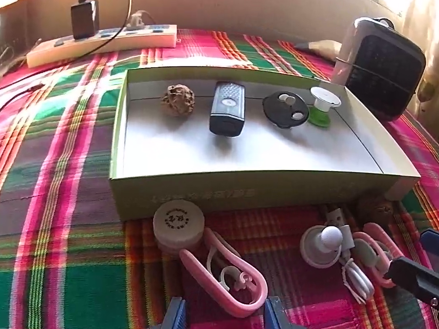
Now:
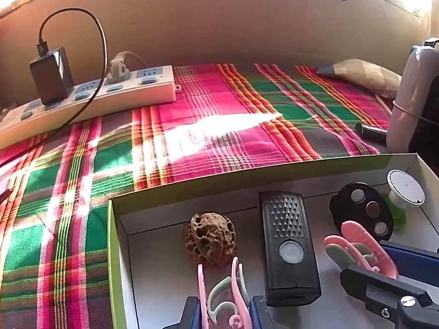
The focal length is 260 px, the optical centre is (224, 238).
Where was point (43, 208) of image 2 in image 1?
[69, 91]
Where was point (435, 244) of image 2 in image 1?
[355, 144]
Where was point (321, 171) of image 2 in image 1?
[261, 80]
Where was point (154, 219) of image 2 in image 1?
[149, 90]
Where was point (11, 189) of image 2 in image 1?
[43, 84]
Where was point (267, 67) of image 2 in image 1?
[253, 37]
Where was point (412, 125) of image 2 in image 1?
[348, 70]
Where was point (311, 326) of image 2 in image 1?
[239, 149]
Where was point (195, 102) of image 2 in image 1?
[189, 49]
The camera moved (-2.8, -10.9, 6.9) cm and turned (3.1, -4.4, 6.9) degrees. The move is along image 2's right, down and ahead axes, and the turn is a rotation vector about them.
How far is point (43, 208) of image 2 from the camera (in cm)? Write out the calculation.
Match in image 1: (69, 91)
Lens distortion: too large to triangulate
Depth by eye ≈ 17.3 cm
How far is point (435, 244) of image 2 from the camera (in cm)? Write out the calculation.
Match in image 1: (355, 144)
Lens distortion: too large to triangulate
Depth by eye ≈ 16.1 cm
